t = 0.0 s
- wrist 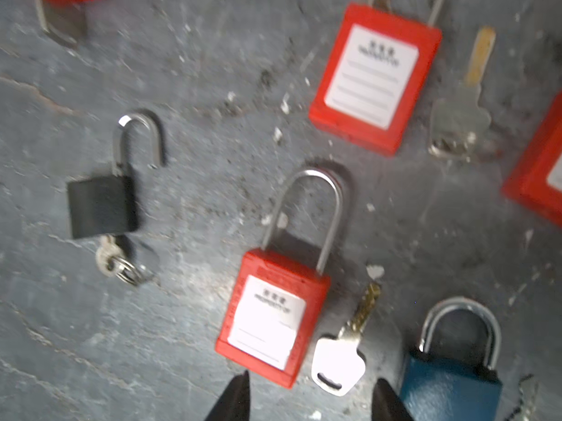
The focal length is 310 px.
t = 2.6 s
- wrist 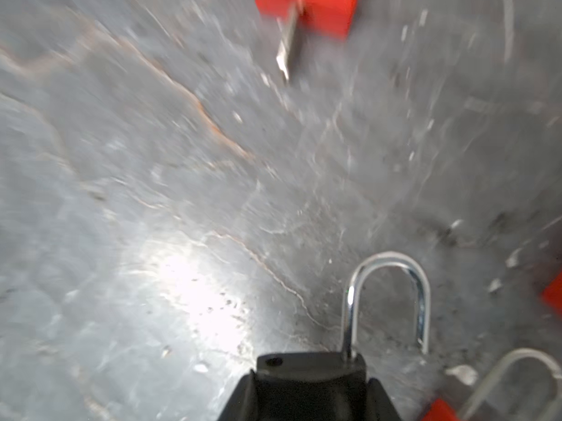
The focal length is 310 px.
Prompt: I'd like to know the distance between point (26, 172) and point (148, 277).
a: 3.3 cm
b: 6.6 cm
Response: b: 6.6 cm

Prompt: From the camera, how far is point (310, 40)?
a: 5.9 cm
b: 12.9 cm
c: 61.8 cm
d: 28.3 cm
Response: b: 12.9 cm

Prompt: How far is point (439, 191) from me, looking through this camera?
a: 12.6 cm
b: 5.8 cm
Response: a: 12.6 cm

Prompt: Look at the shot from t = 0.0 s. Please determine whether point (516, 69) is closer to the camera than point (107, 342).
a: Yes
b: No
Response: a: Yes

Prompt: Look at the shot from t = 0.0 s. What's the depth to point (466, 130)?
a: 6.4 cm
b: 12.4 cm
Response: b: 12.4 cm

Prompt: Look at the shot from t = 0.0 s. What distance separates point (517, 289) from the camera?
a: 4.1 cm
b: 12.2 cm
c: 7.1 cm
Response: b: 12.2 cm

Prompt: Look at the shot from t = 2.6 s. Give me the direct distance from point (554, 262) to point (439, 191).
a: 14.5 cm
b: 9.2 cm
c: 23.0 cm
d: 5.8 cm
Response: d: 5.8 cm

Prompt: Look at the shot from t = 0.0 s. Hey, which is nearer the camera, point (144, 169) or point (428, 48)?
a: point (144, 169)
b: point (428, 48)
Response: b: point (428, 48)

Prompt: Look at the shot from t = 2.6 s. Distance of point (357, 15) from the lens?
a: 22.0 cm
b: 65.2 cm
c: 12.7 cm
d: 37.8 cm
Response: c: 12.7 cm

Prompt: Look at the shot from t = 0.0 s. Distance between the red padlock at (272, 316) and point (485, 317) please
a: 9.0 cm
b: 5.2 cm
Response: a: 9.0 cm

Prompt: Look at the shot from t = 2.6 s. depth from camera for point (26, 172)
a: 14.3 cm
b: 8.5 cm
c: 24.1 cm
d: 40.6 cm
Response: a: 14.3 cm

